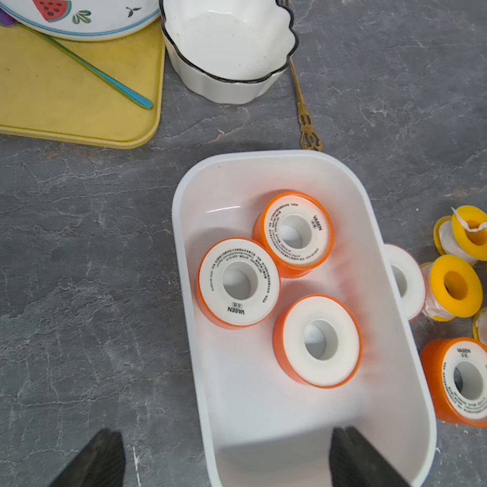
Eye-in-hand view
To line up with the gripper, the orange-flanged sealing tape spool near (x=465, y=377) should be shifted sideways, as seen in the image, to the left.
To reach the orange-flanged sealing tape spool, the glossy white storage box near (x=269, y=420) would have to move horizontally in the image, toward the right.
